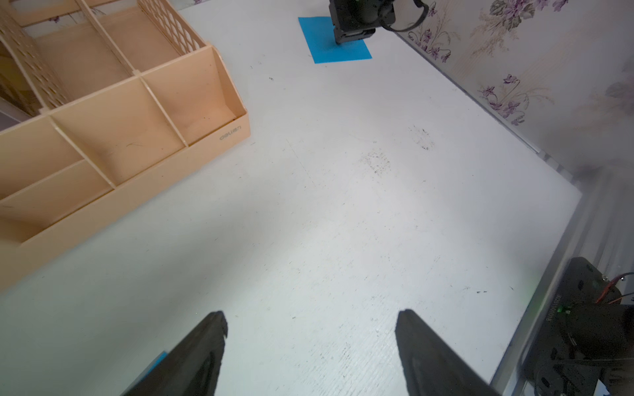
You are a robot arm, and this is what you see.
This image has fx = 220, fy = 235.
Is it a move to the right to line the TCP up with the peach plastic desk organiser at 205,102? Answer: no
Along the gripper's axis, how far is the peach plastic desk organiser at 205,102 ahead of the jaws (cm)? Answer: 25.5
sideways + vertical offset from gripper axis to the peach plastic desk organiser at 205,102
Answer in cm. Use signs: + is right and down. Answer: -14.4, -5.7
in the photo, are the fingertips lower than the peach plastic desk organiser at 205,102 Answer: yes
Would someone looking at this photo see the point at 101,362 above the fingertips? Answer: no
